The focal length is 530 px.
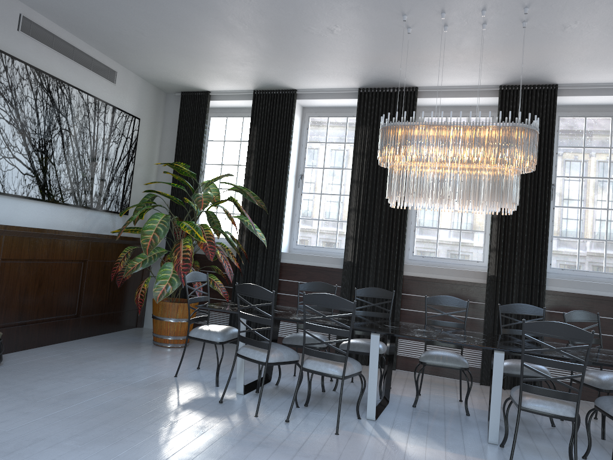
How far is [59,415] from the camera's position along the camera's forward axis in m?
3.53

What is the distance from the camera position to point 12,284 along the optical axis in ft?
16.8

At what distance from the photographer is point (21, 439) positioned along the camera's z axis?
10.1 ft

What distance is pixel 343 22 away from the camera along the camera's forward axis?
475cm

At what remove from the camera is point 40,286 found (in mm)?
5495

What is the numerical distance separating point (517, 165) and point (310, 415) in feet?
8.12

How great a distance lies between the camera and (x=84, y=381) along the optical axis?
4.39 metres

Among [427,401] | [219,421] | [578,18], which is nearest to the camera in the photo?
[219,421]

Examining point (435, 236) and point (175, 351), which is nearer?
point (175, 351)

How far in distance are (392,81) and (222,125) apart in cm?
268

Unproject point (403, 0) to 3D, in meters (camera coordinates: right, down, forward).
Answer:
(0.77, -1.67, 4.25)

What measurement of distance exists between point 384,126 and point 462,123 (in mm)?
636

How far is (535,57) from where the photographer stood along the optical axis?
201 inches

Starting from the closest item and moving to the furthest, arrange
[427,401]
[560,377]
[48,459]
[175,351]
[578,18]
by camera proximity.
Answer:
[48,459], [560,377], [578,18], [427,401], [175,351]

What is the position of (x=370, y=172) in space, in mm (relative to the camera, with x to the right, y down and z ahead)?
(772, -431, 6365)

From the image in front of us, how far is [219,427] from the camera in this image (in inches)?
142

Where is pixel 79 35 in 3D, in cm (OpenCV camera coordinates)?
(-244, -185, 569)

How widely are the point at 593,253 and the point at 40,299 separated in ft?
19.6

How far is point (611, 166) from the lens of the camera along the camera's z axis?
5.90 meters

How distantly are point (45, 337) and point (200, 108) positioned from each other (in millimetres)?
3487

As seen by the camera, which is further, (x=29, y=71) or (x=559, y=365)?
(x=29, y=71)

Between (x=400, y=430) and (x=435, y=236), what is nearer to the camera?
(x=400, y=430)

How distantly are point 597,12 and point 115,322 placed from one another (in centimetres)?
615
